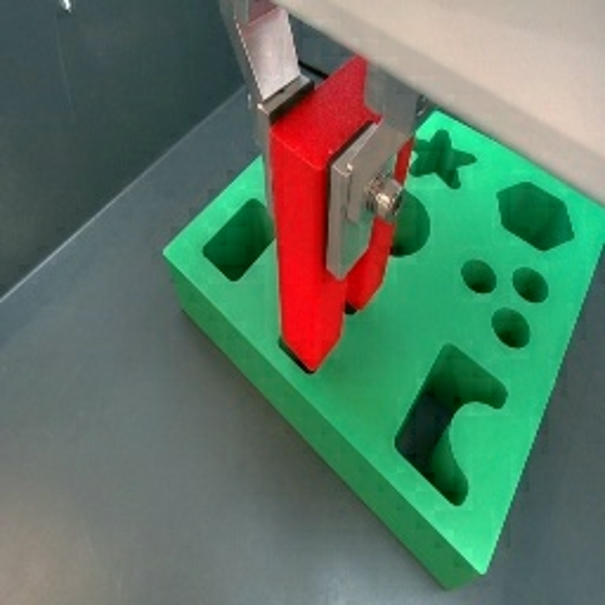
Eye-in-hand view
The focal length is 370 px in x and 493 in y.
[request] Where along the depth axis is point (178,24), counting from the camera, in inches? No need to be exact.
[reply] It's roughly 14 in from the lens.
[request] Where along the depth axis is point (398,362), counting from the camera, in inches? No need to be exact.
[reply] It's roughly 8 in from the lens.
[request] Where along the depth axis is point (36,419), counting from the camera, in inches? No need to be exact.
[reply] It's roughly 10 in from the lens.
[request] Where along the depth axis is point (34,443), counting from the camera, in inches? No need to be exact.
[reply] It's roughly 9 in from the lens.
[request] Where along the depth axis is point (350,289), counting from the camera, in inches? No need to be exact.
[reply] It's roughly 8 in from the lens.
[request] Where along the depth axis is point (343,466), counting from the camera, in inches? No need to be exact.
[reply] It's roughly 8 in from the lens.
